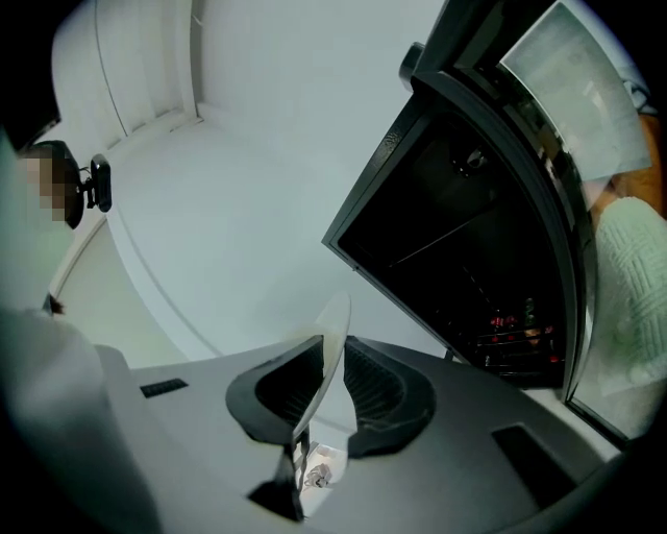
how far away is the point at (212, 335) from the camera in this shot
The distance between the lens and the point at (212, 335) is 47.6 centimeters.
